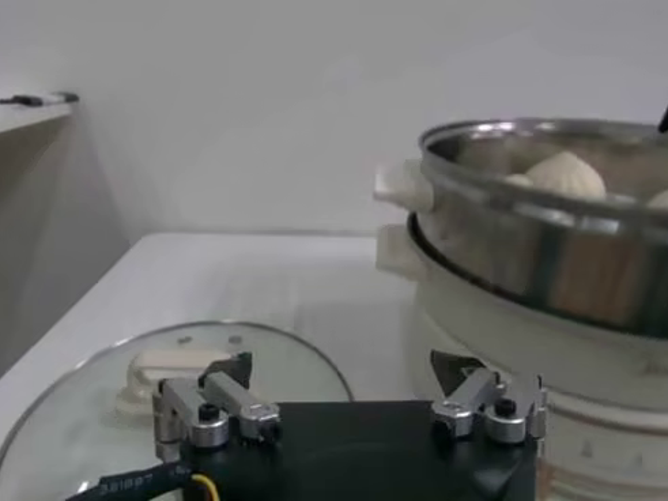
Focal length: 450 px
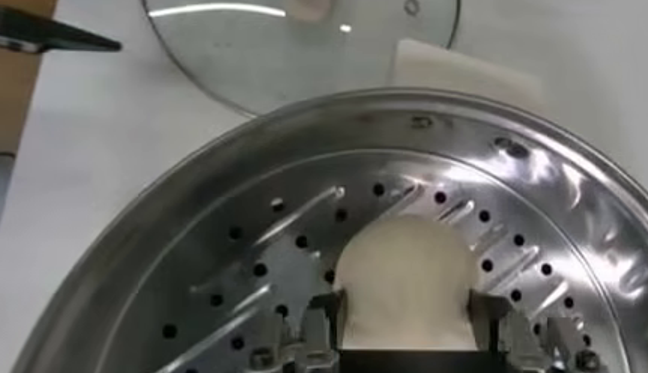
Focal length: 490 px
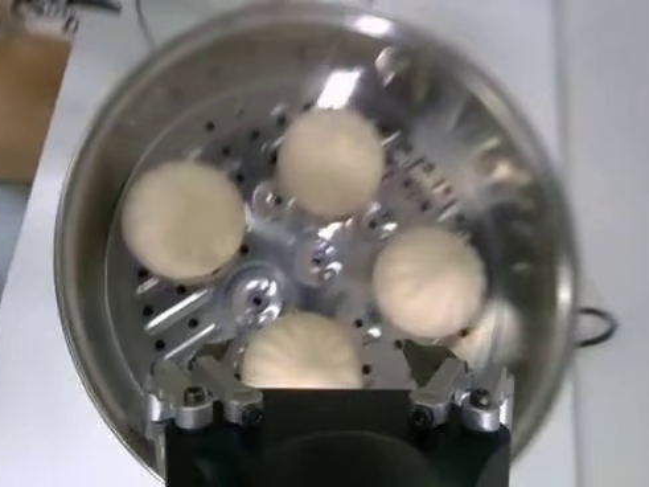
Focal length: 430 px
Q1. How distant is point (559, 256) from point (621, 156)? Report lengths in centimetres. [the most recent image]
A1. about 27.5cm

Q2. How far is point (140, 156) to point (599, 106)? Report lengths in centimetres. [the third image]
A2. about 51.2cm

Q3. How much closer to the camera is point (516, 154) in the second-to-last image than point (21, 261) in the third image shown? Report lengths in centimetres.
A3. 14.4cm

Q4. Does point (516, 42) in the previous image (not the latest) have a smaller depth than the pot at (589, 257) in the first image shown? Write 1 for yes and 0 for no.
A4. 0

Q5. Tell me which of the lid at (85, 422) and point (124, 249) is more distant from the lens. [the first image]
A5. point (124, 249)

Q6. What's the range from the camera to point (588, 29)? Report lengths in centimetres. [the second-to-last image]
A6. about 46.5cm

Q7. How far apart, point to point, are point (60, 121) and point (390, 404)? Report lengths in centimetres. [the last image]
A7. about 46.0cm

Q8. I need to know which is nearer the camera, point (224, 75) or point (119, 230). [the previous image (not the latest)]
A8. point (119, 230)

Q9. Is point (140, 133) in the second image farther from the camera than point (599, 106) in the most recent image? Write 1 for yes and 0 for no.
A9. 0

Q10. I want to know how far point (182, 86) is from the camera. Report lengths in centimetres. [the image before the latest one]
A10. about 40.8cm

